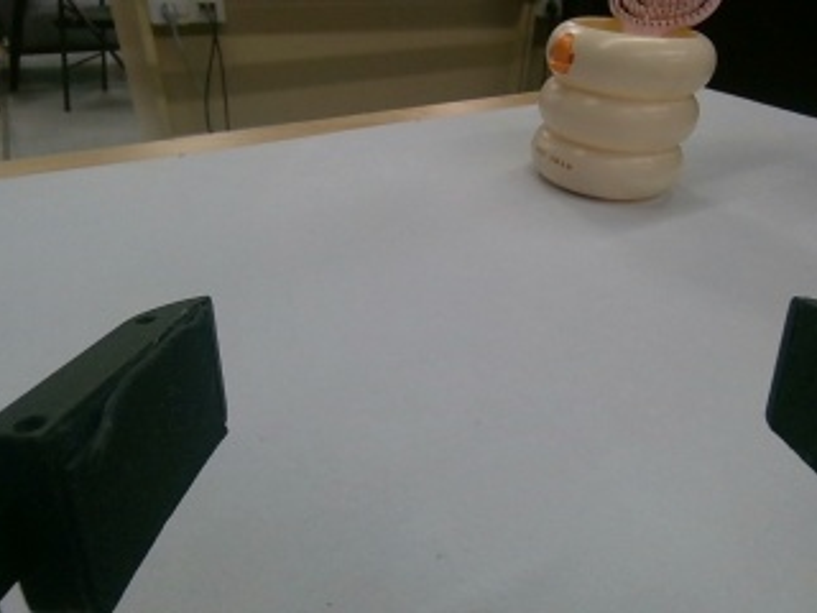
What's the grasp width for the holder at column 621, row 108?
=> 98mm
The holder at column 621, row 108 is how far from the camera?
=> 331mm
